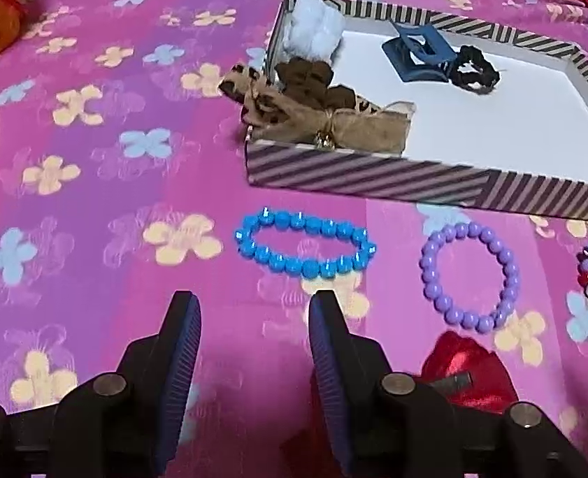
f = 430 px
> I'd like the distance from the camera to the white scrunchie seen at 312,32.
The white scrunchie seen at 312,32 sits about 318mm away.
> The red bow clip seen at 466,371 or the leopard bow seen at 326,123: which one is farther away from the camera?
Farther: the leopard bow
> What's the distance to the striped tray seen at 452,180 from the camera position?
244mm, roughly.
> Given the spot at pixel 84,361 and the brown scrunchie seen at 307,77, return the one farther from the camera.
I think the brown scrunchie seen at 307,77.
